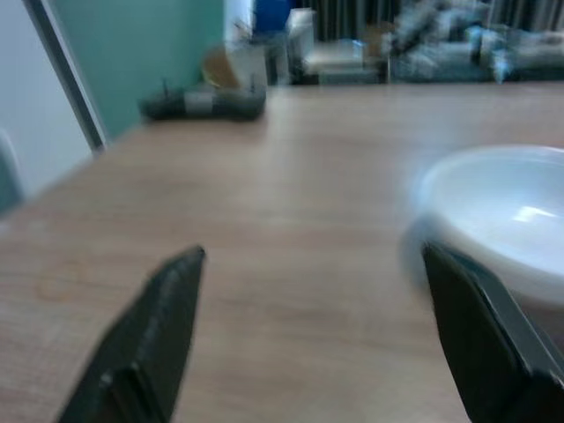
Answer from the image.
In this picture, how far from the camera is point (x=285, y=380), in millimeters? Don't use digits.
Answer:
One hundred ninety-nine millimetres
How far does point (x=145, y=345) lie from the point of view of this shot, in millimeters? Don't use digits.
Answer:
Sixty-seven millimetres
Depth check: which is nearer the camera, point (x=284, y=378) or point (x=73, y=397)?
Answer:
Point (x=73, y=397)
